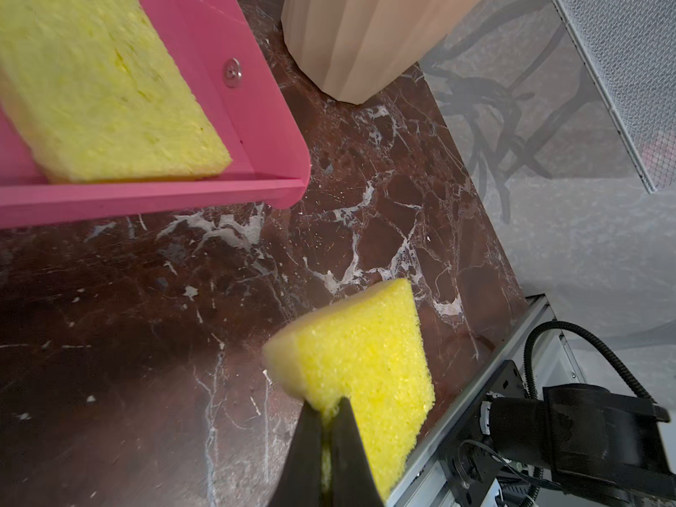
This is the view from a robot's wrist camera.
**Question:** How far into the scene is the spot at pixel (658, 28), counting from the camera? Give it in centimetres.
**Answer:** Around 39.7 centimetres.

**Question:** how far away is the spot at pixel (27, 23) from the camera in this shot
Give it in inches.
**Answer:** Around 3.9 inches.

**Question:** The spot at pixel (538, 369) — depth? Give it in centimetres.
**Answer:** Approximately 47.4 centimetres.

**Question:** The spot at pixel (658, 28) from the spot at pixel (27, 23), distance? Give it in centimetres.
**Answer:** Around 65.4 centimetres, point to point.

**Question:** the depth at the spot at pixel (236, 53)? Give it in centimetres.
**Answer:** 17.8 centimetres, roughly.

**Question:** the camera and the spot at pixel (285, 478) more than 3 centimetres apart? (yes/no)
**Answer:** yes

